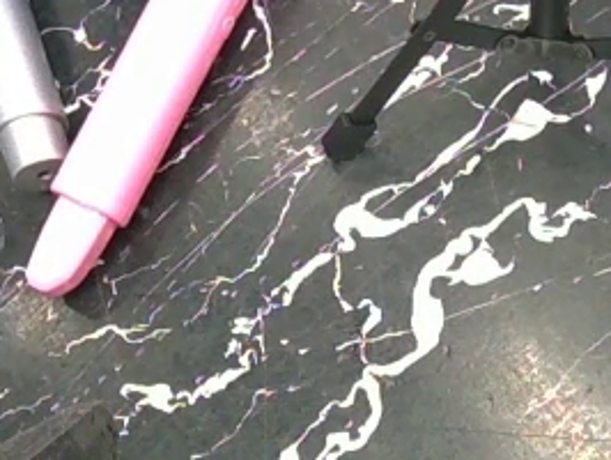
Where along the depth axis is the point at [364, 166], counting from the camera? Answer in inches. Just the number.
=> 14.0
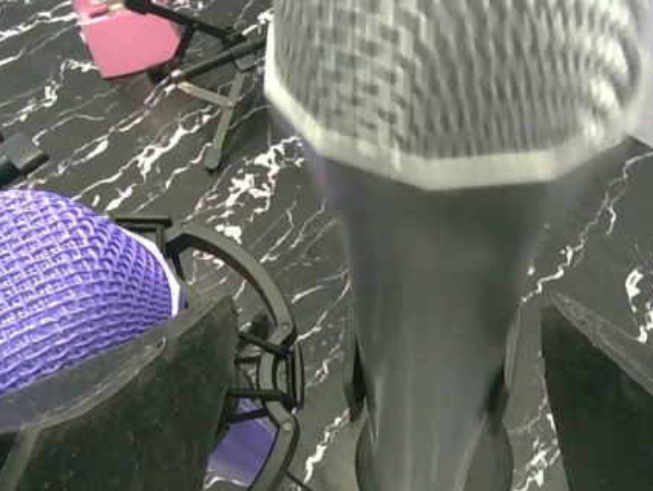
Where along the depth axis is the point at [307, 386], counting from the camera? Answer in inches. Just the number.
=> 18.4
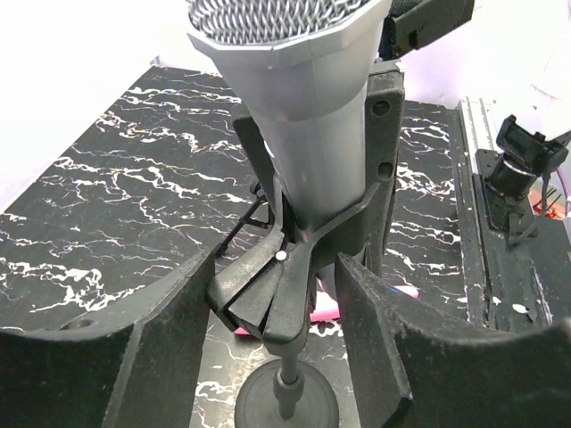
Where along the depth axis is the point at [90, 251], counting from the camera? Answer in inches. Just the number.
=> 19.7
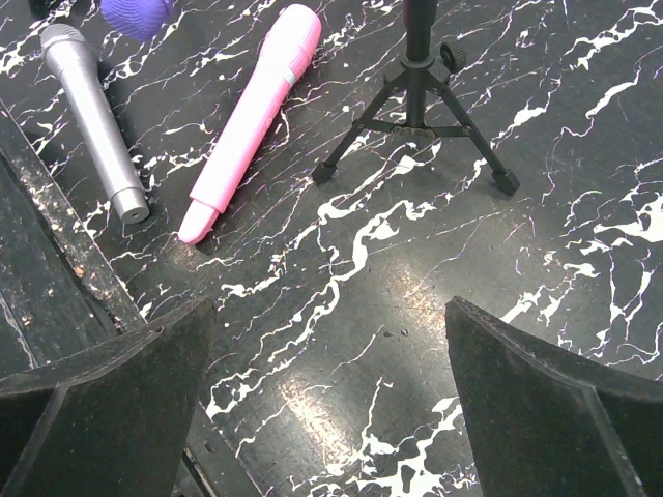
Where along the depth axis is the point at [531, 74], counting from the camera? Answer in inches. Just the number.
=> 13.8
